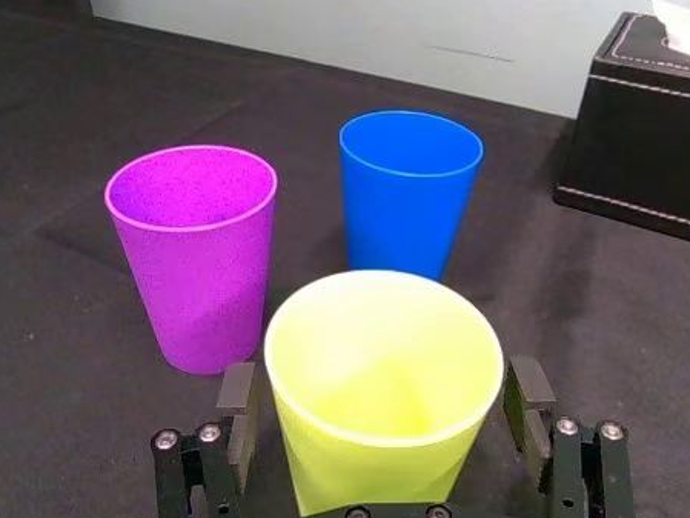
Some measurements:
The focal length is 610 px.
**Question:** Can you tell how far the yellow-green cup near <383, 386> is from the camera? [centimetres] A rough figure will do.
**Answer:** 20 cm.

**Question:** Camera distance of the surface at <112, 408>? [centimetres] A rough figure will do.
**Answer:** 24 cm.

**Question:** I'd like the distance from the camera to the surface at <437, 352>. [centimetres] A rough figure will do.
**Answer:** 19 cm.

**Question:** Which is nearer to us in this shot, the surface at <112, 468> or the surface at <149, 2>?
**Answer:** The surface at <112, 468>.

**Question:** What's the distance from my viewpoint to the surface at <660, 134>? [centimetres] A rough figure will do.
**Answer:** 33 cm.

**Question:** From where this photo was taken, how far away is the surface at <294, 272>? [centimetres] A rough figure will do.
**Answer:** 32 cm.

**Question:** How far off is the surface at <111, 366> from whoever took this picture? [centimetres] A rough figure will do.
**Answer:** 26 cm.

